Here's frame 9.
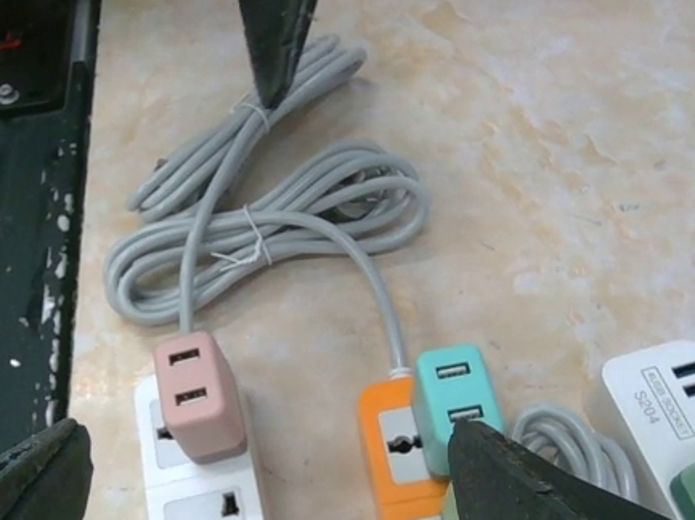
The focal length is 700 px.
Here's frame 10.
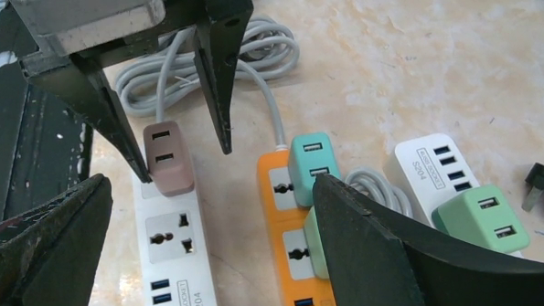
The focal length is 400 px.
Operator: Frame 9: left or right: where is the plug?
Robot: left
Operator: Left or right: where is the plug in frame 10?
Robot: left
